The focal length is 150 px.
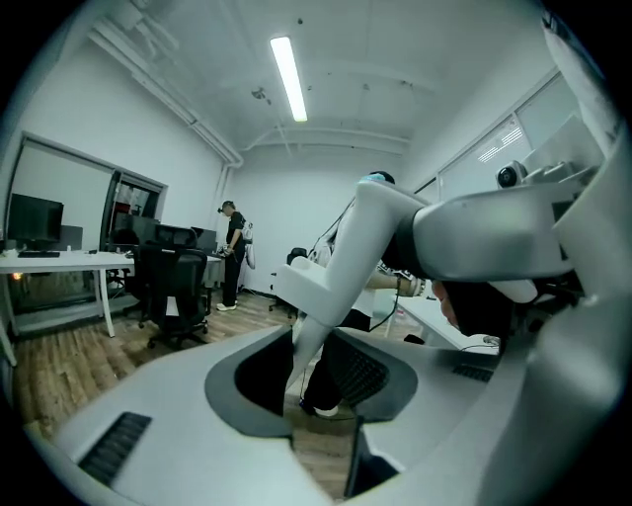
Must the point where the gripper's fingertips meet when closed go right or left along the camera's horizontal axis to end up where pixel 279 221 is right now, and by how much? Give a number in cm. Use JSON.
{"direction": "left", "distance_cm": 68.8}

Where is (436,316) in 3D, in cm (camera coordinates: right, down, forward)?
(93.3, 48.7, 88.5)

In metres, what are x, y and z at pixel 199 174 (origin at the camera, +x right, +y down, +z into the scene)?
(-2.099, -1.447, 2.179)

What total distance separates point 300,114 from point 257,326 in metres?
2.938

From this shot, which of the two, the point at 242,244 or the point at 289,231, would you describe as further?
the point at 289,231

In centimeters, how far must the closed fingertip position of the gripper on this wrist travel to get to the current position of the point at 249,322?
220.3

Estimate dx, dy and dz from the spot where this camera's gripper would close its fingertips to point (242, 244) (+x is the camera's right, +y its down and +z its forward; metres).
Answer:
(-1.095, -0.174, 2.045)

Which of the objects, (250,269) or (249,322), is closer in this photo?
(249,322)

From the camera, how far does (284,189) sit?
2.945m

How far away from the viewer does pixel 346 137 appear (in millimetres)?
2580

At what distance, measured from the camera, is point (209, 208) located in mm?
2616

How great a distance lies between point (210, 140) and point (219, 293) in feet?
9.526

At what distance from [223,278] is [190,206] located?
1.745 m

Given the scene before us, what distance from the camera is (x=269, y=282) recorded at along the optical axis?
2983 mm

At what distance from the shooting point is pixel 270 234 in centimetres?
296.9

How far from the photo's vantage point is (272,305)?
97.86 inches

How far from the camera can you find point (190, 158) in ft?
6.120

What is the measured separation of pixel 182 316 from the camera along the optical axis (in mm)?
875

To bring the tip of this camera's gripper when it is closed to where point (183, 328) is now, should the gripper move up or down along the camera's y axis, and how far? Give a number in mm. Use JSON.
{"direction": "down", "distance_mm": 545}

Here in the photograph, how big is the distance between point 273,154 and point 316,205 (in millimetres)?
1630

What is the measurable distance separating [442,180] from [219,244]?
13.449 feet

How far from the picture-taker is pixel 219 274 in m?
3.053

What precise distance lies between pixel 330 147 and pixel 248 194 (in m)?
2.069

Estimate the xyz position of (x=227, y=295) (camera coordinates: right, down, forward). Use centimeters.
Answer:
(-134.2, 68.2, 209.9)

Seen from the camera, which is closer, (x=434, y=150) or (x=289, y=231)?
(x=434, y=150)
